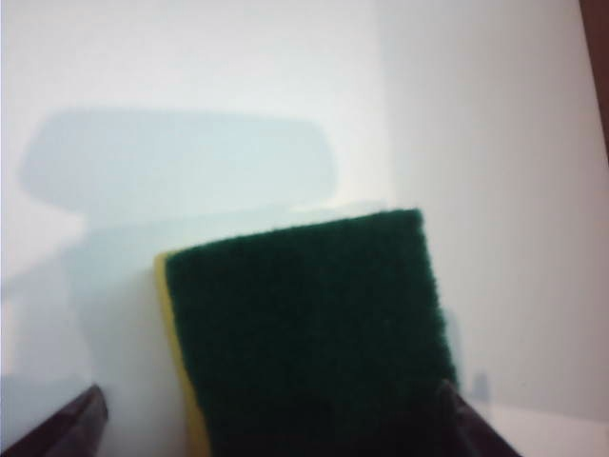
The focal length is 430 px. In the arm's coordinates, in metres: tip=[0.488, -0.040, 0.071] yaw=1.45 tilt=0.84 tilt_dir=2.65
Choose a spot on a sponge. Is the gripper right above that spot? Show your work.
Sponge: pixel (304, 333)
Where the gripper would land: (270, 402)
Offset right in the image ≈ 0.006 m
Offset up in the image ≈ 0.015 m
Image right, in the arm's axes = (cos(yaw), sin(yaw)) = (cos(1.45), sin(1.45)) = (0.121, 0.993)
Image up, in the arm's axes = (-sin(yaw), cos(yaw)) = (-0.993, 0.121)
Move = offset right × image right + offset up × image up = 0.006 × (0.121, 0.993) + 0.015 × (-0.993, 0.121) = (-0.014, 0.008) m
Goal = tip + move = (0.488, -0.040) + (-0.014, 0.008) = (0.474, -0.032) m
Length of the move = √((-0.014)² + 0.008²) = 0.016 m
Lined up (within 0.02 m)? 0.016 < 0.02, so yes
